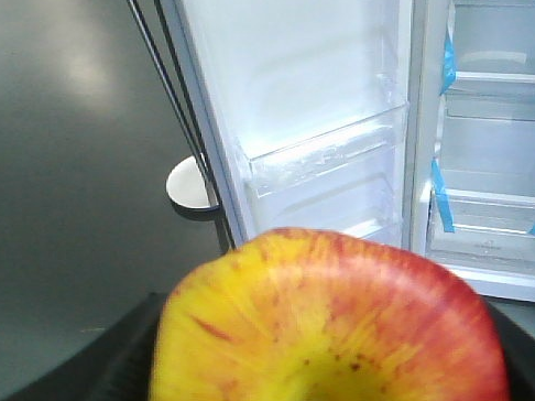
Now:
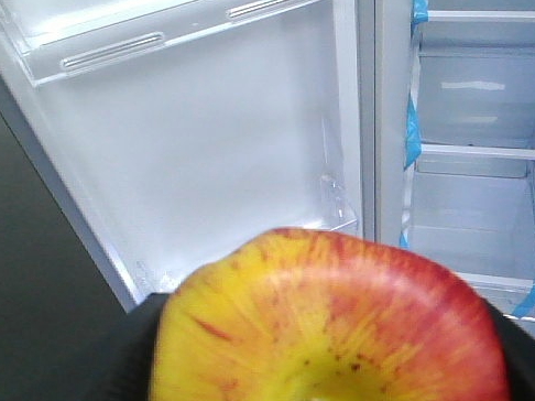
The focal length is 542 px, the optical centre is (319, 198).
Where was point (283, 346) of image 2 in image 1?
moved
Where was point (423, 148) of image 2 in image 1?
[457, 74]
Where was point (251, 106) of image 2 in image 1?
[330, 1]
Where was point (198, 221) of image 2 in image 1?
[279, 103]
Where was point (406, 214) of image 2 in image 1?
[438, 145]
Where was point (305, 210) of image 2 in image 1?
[361, 106]
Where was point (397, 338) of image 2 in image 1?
moved
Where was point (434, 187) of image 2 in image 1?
[462, 129]
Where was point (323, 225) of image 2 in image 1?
[376, 117]
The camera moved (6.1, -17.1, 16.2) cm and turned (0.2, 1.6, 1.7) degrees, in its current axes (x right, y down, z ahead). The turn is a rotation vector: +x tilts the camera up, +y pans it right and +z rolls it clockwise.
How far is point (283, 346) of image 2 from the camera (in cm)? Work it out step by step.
In image 1: it moved, so can't triangulate
Estimated depth ≈ 8.8 cm
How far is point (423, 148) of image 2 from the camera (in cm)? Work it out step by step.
In image 1: (457, 74)
Lens distortion: small
With the camera's turn undone = (457, 74) rotated by (-0.2, -1.6, -1.7) degrees = (437, 73)
Disparity in y = 73 - 148 = -75 px
Pixels from centre = 73 - 198 = -125 px
Depth = (focal length · move down - pixels from centre · move ahead) / disparity = (542 · (-17.1) - (-125) · 16.2) / (-75) = (-9268.2 - (-2025)) / (-75) = -7243.2 / (-75) = 96.6 cm
